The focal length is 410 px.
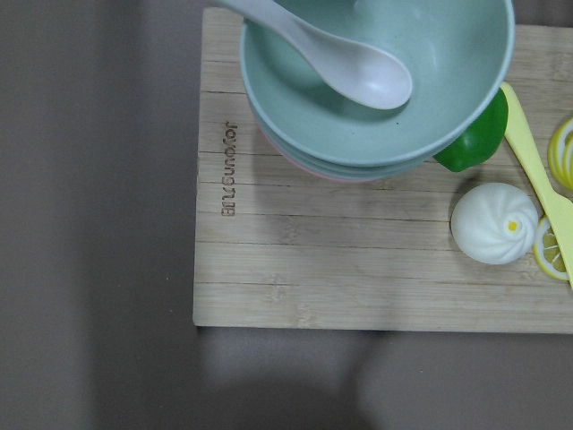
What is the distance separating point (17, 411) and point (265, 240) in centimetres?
23.9

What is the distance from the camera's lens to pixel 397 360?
33.2 cm

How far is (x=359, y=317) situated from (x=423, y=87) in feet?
0.57

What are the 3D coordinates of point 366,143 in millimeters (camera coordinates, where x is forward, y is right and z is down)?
(250, 48, -42)

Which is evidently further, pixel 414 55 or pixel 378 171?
pixel 414 55

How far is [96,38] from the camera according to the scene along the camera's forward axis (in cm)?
31.9

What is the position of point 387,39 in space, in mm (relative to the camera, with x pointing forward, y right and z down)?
(260, 63, -109)

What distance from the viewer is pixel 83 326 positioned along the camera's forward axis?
0.32 meters

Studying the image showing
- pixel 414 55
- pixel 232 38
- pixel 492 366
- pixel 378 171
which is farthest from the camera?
pixel 492 366

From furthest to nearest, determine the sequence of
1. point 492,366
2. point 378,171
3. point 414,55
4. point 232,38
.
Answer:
point 492,366
point 232,38
point 414,55
point 378,171

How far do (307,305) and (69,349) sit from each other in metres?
0.19

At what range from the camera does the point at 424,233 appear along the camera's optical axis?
1.060 feet

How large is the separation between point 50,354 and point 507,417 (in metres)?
0.37

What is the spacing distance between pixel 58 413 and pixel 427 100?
14.02 inches

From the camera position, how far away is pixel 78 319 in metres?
0.32

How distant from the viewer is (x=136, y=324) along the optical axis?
32.5 cm

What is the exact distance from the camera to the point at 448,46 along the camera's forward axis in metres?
0.24

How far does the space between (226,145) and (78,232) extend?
0.13 meters

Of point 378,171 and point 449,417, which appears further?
point 449,417

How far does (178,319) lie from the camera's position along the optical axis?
326 millimetres

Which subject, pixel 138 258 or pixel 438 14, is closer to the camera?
pixel 438 14

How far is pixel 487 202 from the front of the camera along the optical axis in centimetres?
29.5

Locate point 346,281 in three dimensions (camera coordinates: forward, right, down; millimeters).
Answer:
(321, 46, 53)
